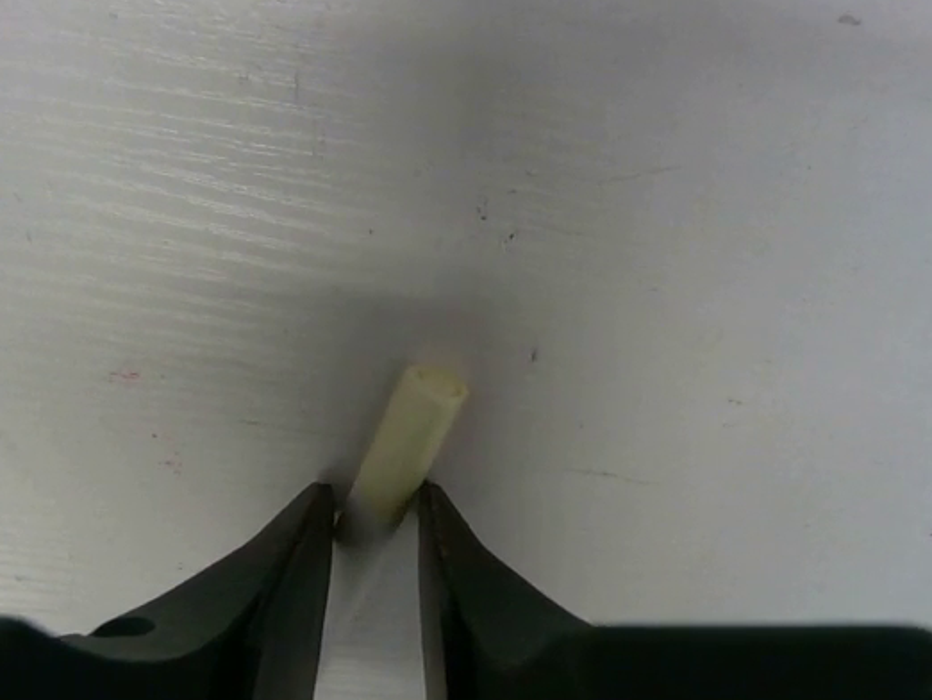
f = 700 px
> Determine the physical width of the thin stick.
13 millimeters
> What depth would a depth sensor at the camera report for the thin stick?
135 millimeters
